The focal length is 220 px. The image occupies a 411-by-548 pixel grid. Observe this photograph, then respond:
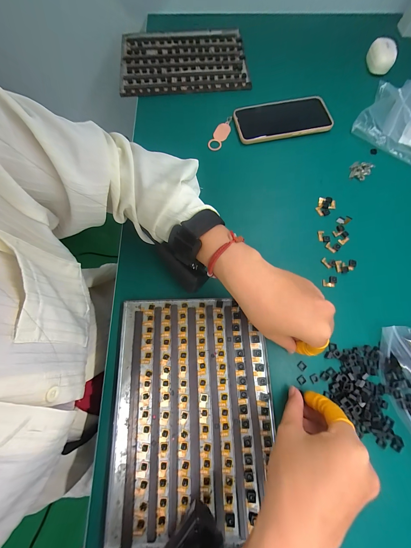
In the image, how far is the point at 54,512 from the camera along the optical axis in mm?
767

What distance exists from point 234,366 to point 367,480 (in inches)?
5.59

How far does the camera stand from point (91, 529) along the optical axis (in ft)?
0.784

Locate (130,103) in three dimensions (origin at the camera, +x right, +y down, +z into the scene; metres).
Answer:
(-0.142, -0.323, 0.418)

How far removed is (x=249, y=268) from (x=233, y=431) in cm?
18.8

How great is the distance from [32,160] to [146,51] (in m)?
0.438

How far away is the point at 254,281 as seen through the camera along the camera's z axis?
0.211 m

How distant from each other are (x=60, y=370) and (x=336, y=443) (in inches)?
9.57

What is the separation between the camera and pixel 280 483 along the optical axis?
0.574 feet

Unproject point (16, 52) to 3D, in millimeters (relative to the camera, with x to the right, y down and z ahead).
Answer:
(-344, -404, 399)

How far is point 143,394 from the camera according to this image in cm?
26.5

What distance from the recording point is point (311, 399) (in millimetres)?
245

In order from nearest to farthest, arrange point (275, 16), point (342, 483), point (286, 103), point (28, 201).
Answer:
point (342, 483), point (28, 201), point (286, 103), point (275, 16)

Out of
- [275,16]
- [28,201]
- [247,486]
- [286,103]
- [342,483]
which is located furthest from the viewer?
[275,16]

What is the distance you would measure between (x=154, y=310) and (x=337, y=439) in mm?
225

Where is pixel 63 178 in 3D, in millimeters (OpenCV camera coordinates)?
(-127, -85, 197)

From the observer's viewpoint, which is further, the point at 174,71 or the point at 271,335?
the point at 174,71

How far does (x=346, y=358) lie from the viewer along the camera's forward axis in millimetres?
274

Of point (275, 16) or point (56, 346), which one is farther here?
point (275, 16)

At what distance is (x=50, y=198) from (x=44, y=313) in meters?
0.109

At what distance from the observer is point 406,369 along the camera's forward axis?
0.242m

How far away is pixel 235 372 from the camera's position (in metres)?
0.273

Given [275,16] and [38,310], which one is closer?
[38,310]
